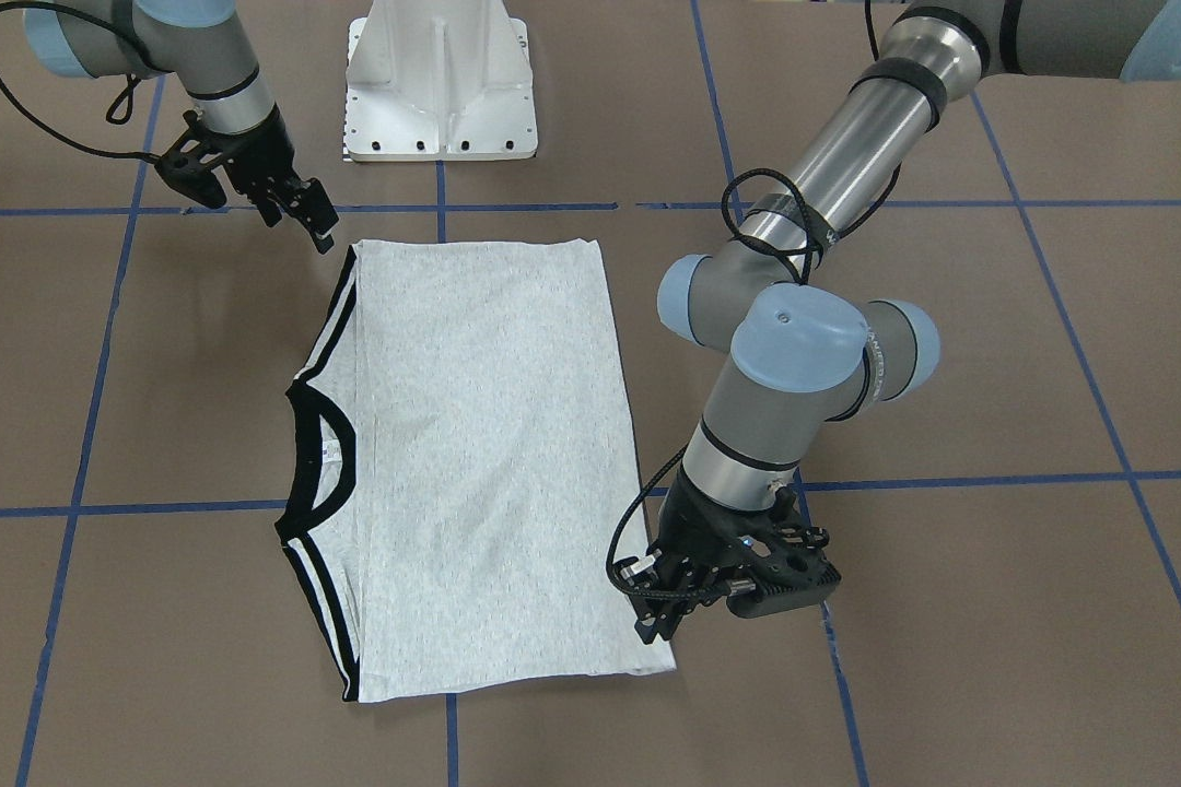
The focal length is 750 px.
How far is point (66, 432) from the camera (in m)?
0.847
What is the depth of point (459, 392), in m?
0.875
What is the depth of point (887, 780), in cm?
73.3
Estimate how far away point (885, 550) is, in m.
0.834
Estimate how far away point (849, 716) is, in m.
0.755
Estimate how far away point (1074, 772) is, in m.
0.748
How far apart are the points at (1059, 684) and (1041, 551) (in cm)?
14.2
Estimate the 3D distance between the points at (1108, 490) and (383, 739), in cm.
86.2
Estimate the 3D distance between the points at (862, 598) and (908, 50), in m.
0.543
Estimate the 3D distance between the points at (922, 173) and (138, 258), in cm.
106.4
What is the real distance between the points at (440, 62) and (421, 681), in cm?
72.8
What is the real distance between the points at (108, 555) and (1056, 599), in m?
1.011
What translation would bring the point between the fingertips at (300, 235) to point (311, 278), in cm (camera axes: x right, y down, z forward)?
0.4, 4.5, 3.8
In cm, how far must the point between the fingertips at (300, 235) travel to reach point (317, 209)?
10.4
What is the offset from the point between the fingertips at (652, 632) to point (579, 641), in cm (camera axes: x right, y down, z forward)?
-5.6, 3.5, 8.4
